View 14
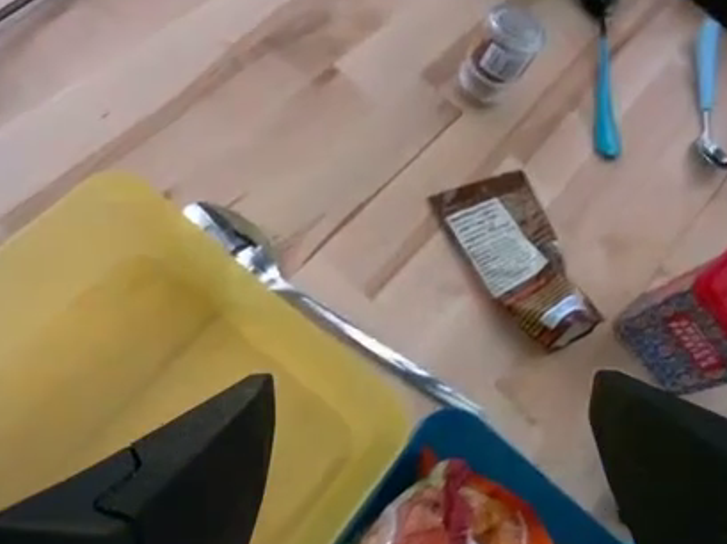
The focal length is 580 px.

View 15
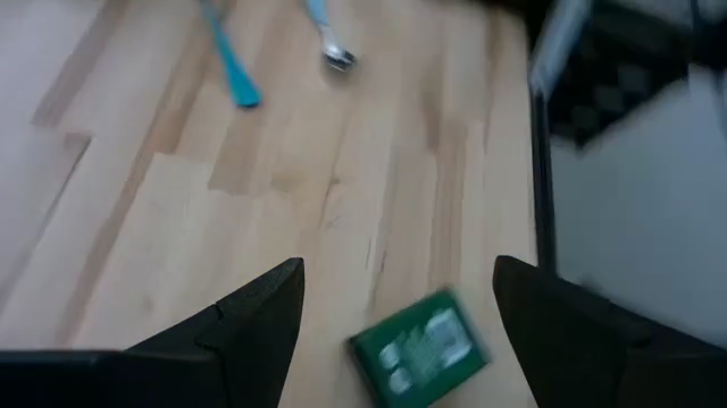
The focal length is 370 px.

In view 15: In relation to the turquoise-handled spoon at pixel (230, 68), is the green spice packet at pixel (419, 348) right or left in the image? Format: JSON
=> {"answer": "right"}
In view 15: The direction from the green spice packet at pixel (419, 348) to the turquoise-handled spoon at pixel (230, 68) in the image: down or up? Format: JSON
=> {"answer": "up"}
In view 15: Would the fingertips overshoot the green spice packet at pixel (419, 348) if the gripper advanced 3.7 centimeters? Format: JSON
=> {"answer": false}
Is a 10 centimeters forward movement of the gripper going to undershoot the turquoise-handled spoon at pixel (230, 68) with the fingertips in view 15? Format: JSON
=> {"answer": true}
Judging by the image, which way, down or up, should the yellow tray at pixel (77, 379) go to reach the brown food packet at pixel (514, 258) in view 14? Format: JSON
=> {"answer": "up"}
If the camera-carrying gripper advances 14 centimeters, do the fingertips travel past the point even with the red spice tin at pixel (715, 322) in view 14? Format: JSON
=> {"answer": false}
